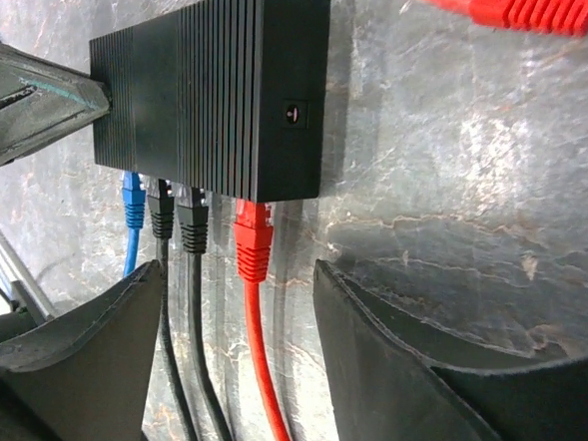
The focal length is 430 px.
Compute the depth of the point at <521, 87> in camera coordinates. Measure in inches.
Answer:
4.2 inches
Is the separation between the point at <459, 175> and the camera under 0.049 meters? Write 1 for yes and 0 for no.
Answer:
0
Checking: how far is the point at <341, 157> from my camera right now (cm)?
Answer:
14.4 centimeters
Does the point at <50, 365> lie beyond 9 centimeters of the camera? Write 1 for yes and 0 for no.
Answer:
0
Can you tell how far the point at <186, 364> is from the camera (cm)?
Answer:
23.7 centimeters
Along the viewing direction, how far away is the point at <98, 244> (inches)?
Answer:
12.3 inches
